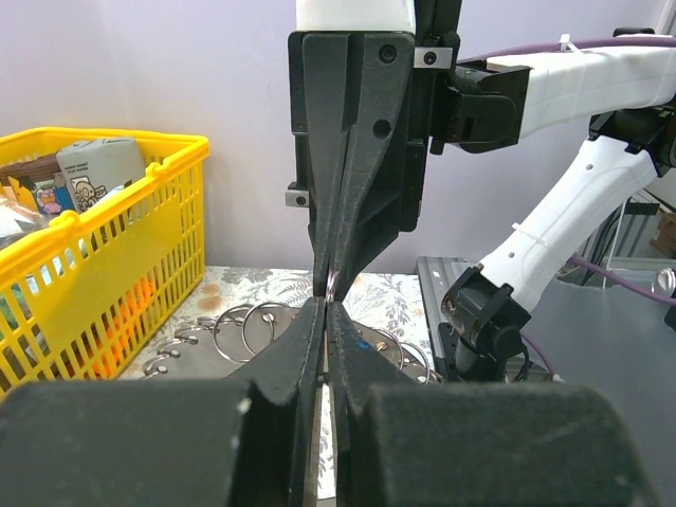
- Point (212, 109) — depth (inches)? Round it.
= 26
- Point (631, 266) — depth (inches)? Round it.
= 30
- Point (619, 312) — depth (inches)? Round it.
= 26
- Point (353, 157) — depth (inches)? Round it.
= 7
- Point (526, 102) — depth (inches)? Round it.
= 12
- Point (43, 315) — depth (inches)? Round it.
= 15
